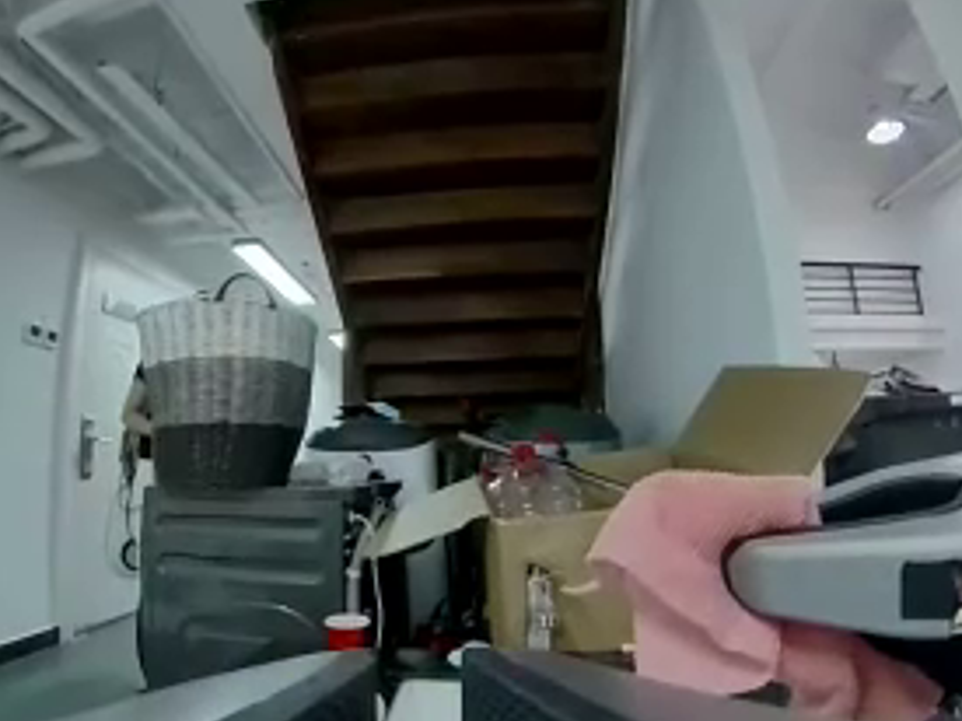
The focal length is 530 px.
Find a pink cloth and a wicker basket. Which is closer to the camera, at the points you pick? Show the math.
Pink cloth: at (666, 544), depth ≈ 17.9 cm
Wicker basket: at (222, 365), depth ≈ 109.2 cm
Compare the depths: 17.9 < 109.2
Closer: pink cloth
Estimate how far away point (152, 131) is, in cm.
209.2
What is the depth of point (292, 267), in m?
3.771
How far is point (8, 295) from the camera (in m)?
2.040
